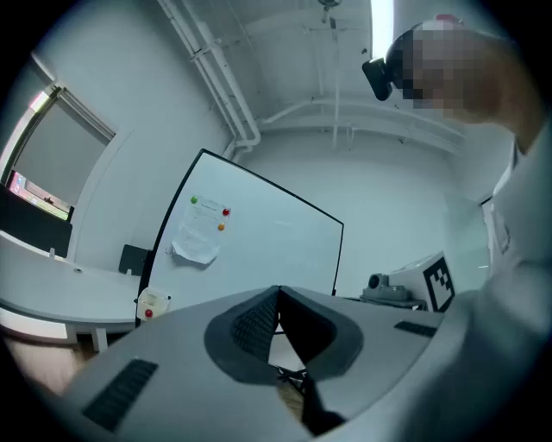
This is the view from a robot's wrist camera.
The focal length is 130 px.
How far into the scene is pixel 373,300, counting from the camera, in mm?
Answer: I'd estimate 125mm.
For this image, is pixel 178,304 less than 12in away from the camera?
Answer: no
